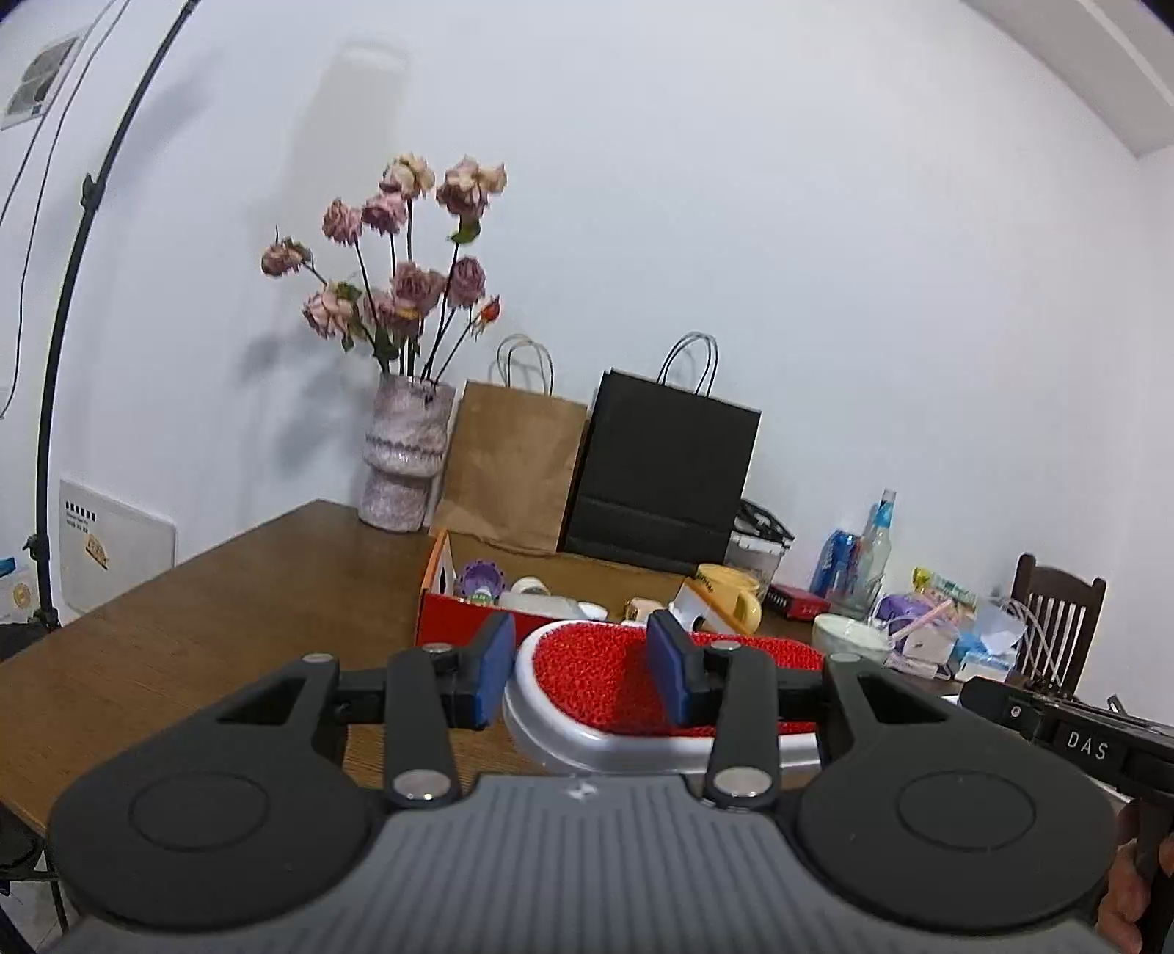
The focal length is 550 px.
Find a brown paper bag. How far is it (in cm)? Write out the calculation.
Position in the image: (515, 442)
Endpoints: (452, 439), (574, 467)
Span in the image = √((574 − 452)² + (467 − 439)²) = 125 px
Actual span ≈ 20.6 cm
Depth = focal length × actual span / span in the image = 550 × 20.6 / 125 = 90.6 cm
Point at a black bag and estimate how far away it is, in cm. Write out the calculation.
Position in the image: (666, 455)
Endpoints: (587, 430), (747, 469)
Span in the image = √((747 − 587)² + (469 − 430)²) = 165 px
Actual span ≈ 25.9 cm
Depth = focal length × actual span / span in the image = 550 × 25.9 / 165 = 86.3 cm
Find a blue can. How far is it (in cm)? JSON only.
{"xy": [833, 564], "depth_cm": 94.7}
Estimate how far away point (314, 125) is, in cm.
80.9
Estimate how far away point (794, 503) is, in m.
0.977
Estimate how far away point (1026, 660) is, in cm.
90.0
